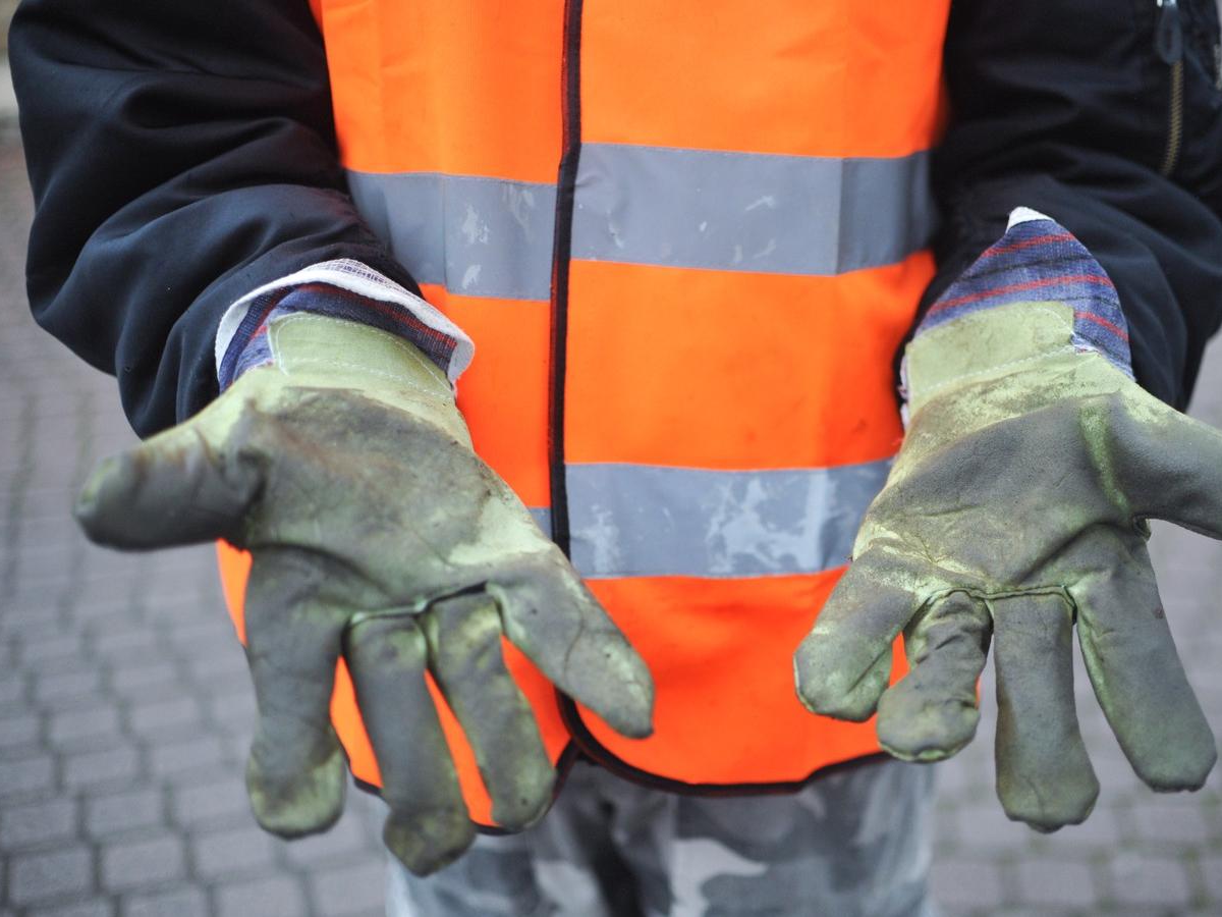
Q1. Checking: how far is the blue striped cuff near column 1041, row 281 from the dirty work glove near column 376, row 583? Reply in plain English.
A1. Best guess: 32.8 centimetres.

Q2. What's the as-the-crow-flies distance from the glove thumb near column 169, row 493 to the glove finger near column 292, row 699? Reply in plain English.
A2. My estimate is 9.0 centimetres.

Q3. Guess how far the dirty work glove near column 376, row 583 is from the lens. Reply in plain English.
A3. It's 67.3 centimetres away.

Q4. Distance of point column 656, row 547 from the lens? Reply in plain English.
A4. It's roughly 81.6 centimetres from the lens.

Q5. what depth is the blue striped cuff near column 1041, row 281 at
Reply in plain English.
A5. 78.9 centimetres, roughly.

